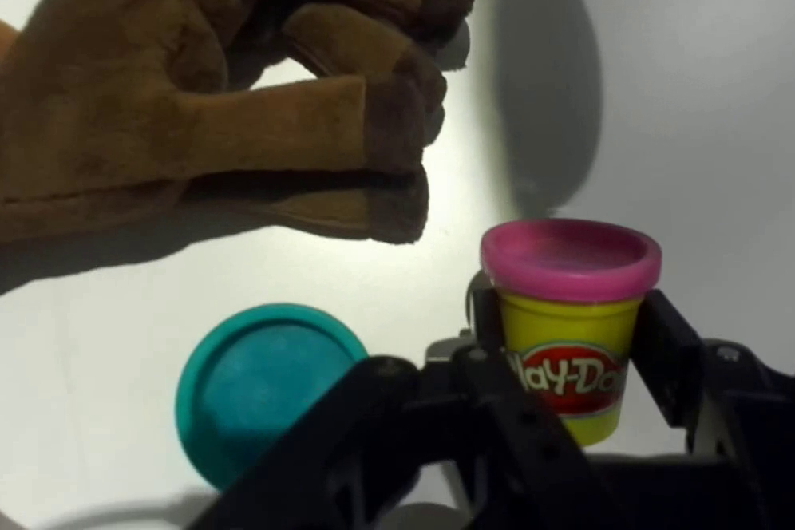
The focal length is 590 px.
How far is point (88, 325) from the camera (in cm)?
19.8
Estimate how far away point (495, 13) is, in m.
0.226
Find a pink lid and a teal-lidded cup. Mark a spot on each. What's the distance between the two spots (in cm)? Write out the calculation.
Pink lid: pixel (572, 270), depth: about 15.1 cm
Teal-lidded cup: pixel (263, 402), depth: about 15.7 cm
Offset across the image: about 8.9 cm
Depth offset = 15.7 - 15.1 = 0.6 cm
Straight-line distance = sqrt(offset across the image^2 + depth offset^2) = sqrt(8.9^2 + 0.6^2) = 8.9 cm
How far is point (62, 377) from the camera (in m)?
0.195
